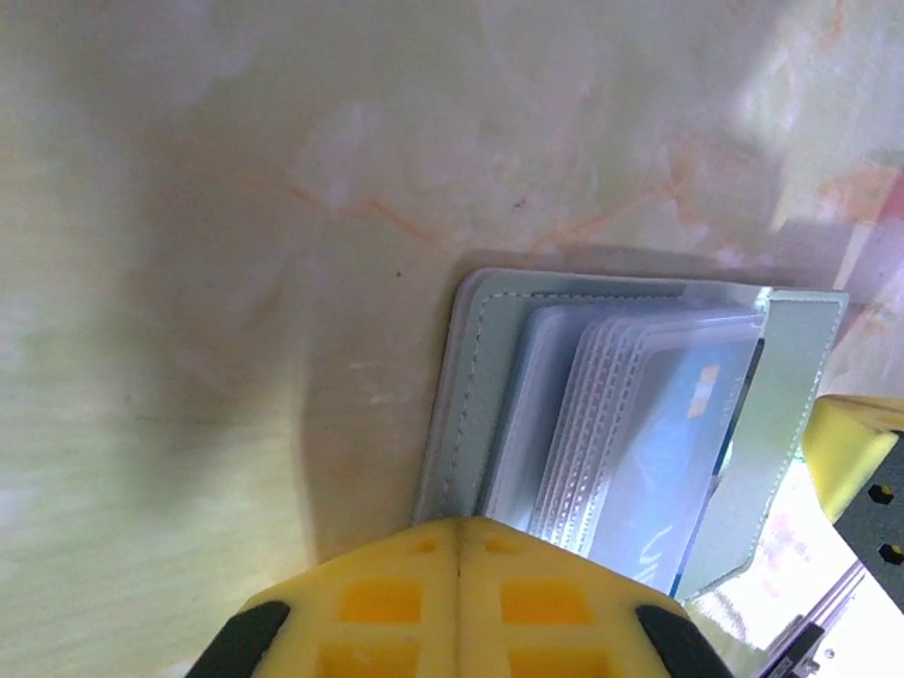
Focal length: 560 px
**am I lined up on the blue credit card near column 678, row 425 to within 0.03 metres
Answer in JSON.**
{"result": false}

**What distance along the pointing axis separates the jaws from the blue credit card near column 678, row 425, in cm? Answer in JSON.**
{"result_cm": 1.7}

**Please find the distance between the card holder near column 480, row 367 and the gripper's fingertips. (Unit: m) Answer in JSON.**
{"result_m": 0.028}

